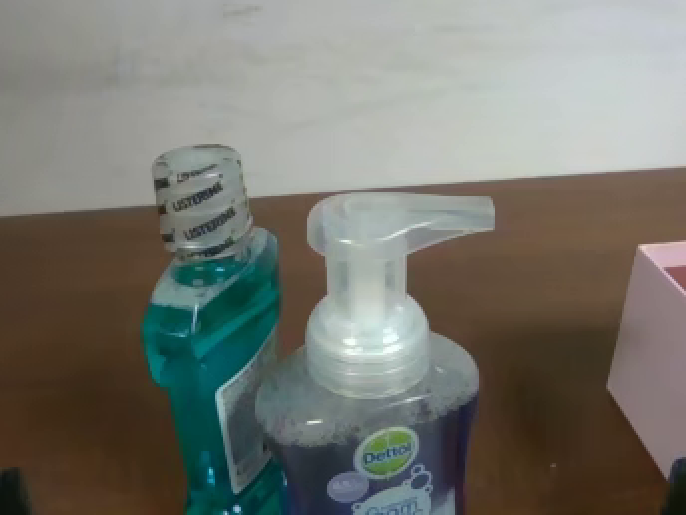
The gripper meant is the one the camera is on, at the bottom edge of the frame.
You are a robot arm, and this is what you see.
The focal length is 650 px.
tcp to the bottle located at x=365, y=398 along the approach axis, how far 10.4 cm.
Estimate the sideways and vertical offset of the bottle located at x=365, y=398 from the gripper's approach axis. Right: 0.5 cm, down: 6.1 cm.
